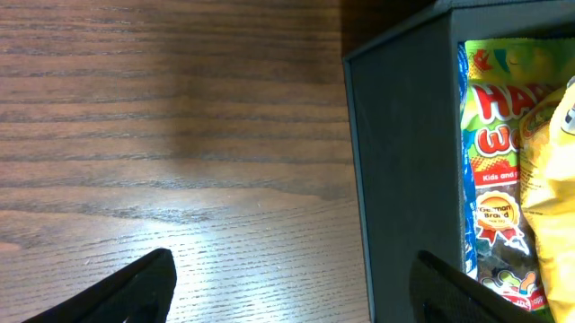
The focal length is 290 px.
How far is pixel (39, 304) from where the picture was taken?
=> I'd say 6.1 in.
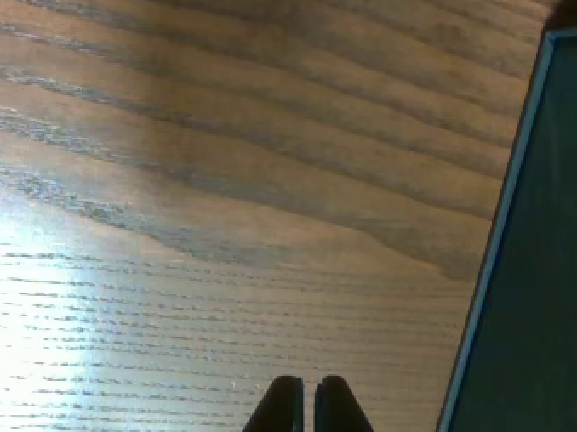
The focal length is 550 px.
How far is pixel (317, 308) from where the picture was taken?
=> I'd say 7.1 in.
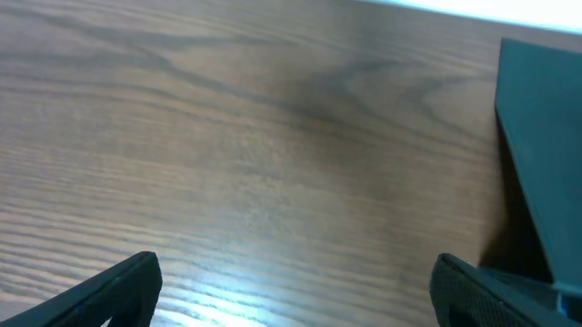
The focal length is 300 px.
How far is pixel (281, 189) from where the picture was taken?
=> I'd say 11.3 in.
